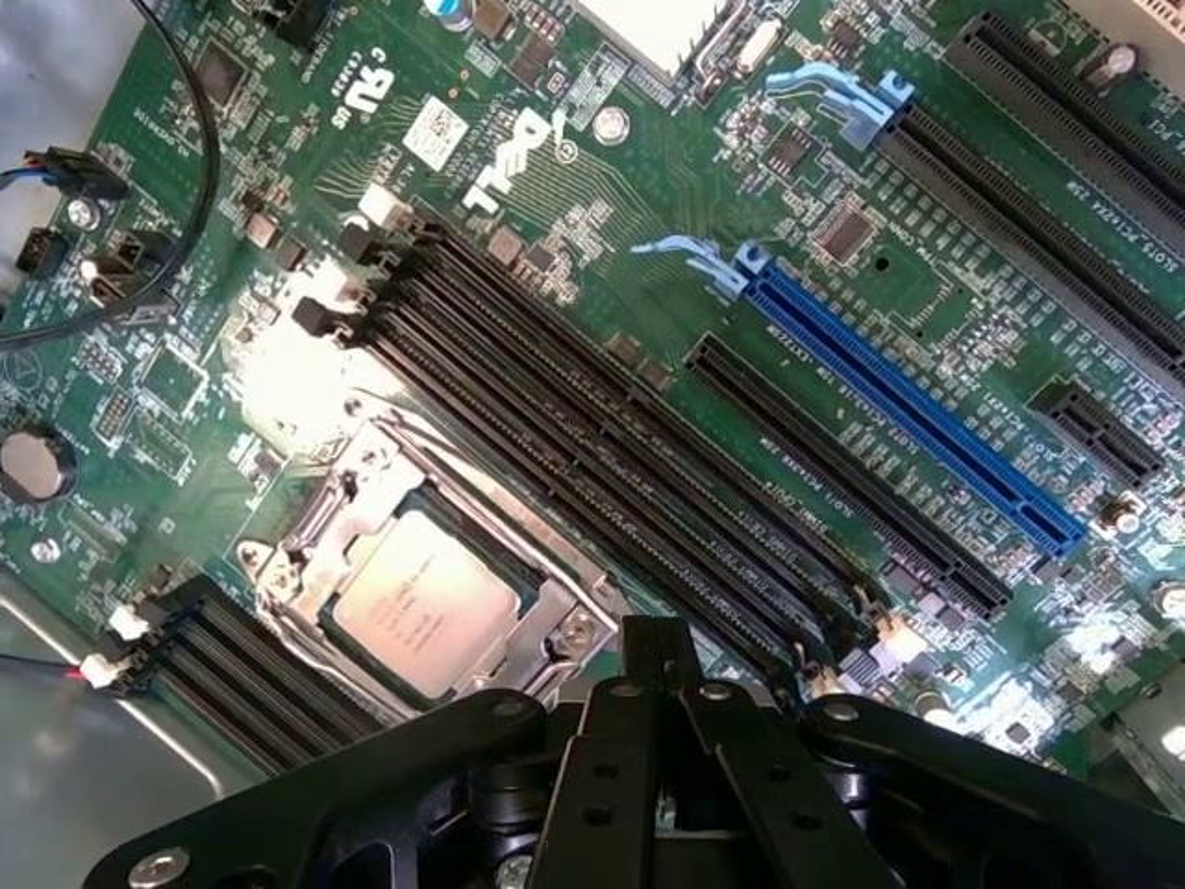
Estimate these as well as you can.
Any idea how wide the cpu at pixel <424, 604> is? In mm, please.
38 mm
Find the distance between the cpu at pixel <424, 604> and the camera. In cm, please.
19.0 cm
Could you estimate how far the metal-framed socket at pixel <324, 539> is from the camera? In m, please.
0.194 m
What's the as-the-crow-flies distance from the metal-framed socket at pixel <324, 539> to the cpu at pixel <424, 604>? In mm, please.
32 mm
